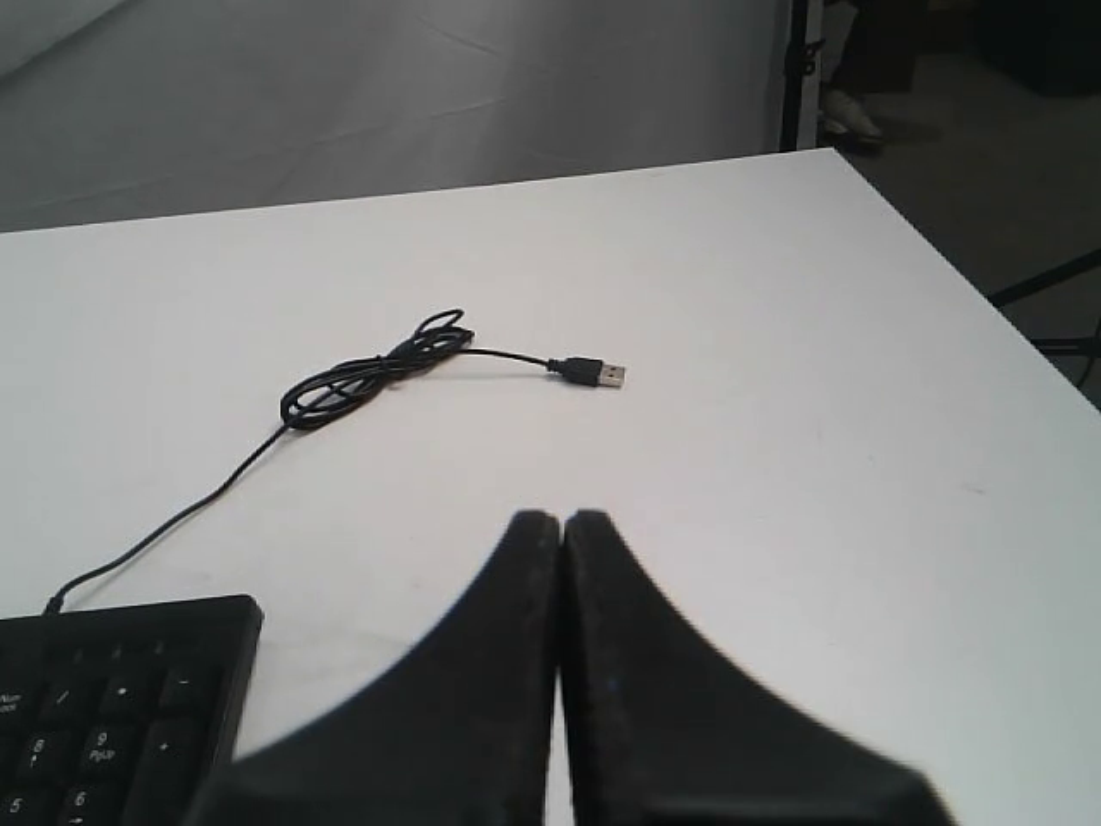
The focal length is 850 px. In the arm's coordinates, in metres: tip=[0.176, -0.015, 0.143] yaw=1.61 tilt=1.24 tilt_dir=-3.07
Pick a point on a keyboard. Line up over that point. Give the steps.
Keyboard: at (121, 697)
Spot straight below the gripper: below the image
Gap right in the image ≈ -0.142 m
Gap up in the image ≈ 0.071 m
Image right, in the arm's axes = (cos(yaw), sin(yaw)) = (cos(1.61), sin(1.61)) = (-0.039, 0.999)
Image up, in the arm's axes = (-sin(yaw), cos(yaw)) = (-0.999, -0.039)
Move = gap right × image right + gap up × image up = -0.142 × (-0.039, 0.999) + 0.071 × (-0.999, -0.039) = (-0.065, -0.145) m
Goal = tip + move = (0.176, -0.015) + (-0.065, -0.145) = (0.111, -0.160) m
Length of the move = √((-0.065)² + (-0.145)²) = 0.159 m
Lined up before moving (within 0.02 m)? 0.159 ≥ 0.02, so no
